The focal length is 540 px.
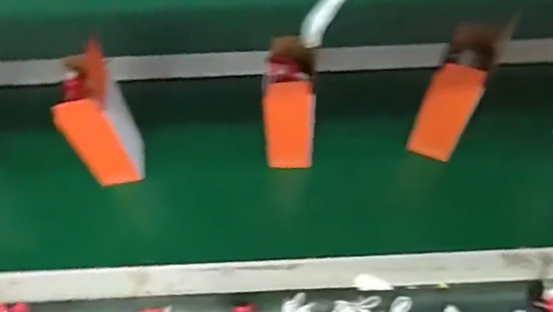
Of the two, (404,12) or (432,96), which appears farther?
(404,12)

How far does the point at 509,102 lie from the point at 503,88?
26mm

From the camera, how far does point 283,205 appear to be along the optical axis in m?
0.89

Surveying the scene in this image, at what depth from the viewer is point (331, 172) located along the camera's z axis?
868 millimetres

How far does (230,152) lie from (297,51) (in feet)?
1.06

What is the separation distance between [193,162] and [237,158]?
0.08m

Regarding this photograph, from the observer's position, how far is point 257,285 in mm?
690

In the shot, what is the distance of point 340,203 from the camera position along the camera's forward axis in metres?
0.86

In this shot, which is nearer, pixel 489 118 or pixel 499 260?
pixel 499 260

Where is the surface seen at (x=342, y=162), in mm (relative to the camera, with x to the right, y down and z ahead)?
(104, 11, 861)

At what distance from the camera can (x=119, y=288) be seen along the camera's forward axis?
70.0cm

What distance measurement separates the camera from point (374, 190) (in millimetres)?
852

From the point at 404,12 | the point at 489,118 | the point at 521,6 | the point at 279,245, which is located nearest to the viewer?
the point at 489,118

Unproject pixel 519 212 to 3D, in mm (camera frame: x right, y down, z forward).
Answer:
(390, 91, 868)

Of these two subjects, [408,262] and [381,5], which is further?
[381,5]

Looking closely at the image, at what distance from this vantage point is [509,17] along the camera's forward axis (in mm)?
1243

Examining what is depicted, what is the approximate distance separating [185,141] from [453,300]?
48.9cm

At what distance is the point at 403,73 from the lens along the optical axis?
2.657ft

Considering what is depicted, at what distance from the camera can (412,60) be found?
0.80 meters

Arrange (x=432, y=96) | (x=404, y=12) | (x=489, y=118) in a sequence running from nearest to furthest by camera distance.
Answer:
(x=432, y=96), (x=489, y=118), (x=404, y=12)

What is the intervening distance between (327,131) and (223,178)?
0.20 meters

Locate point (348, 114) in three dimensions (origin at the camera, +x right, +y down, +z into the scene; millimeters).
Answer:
(113, -65, 849)

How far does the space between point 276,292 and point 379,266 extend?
135 millimetres
